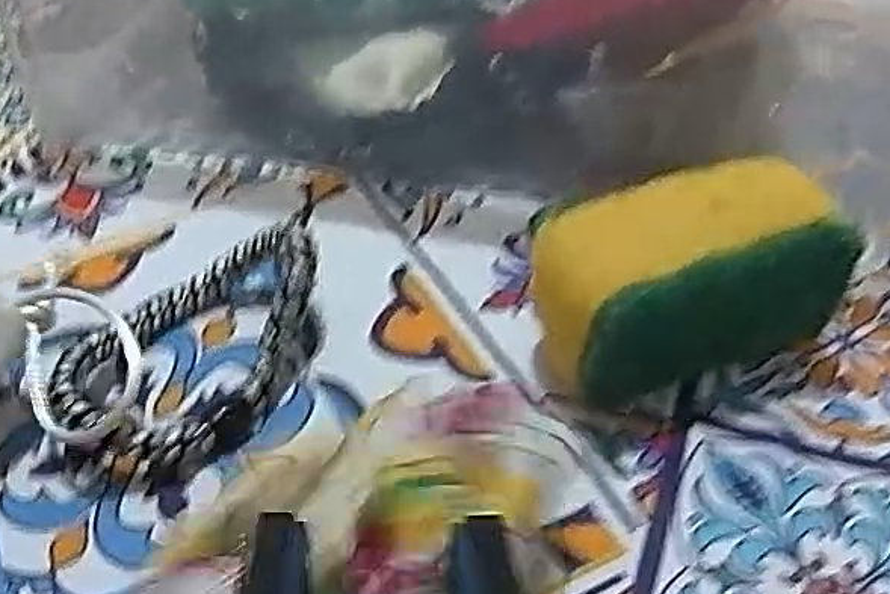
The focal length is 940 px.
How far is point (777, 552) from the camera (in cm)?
15.4
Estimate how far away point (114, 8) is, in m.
0.235
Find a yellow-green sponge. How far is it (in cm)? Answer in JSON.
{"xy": [659, 283], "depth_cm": 16.0}
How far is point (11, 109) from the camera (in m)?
0.319
